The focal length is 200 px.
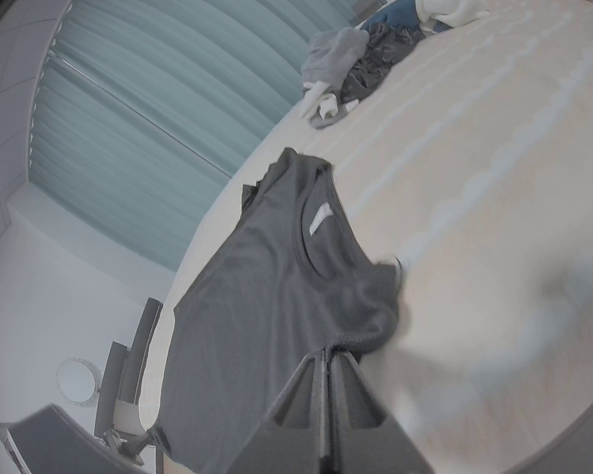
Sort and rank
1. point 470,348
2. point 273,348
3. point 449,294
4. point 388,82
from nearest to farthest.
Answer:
point 470,348 → point 449,294 → point 273,348 → point 388,82

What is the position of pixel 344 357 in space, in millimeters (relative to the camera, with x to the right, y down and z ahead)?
(19, 51, 74)

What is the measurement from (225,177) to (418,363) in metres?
1.90

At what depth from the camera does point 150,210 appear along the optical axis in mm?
1898

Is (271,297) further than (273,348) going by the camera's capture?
Yes

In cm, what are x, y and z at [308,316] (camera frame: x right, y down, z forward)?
(0.8, 6.0, 14.4)

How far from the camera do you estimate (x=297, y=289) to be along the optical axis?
170 millimetres

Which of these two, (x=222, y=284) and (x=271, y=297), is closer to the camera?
(x=271, y=297)

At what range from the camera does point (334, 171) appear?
236mm

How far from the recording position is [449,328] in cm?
6.9

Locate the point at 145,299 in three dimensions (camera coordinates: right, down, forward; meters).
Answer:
(-1.811, 0.705, 2.009)

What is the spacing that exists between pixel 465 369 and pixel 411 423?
0.04 meters

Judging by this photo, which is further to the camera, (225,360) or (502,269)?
(225,360)

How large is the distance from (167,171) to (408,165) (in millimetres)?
2072

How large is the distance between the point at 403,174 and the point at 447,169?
1.47 inches

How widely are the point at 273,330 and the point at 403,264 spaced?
0.412 ft

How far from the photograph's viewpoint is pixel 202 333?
0.30m

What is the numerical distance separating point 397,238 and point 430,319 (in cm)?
5.7

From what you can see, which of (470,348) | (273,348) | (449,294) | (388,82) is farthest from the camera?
(388,82)

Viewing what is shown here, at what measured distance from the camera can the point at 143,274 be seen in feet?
6.90

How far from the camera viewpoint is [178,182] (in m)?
1.74

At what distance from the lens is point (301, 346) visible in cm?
13.3

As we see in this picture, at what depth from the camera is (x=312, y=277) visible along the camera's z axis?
0.16 metres
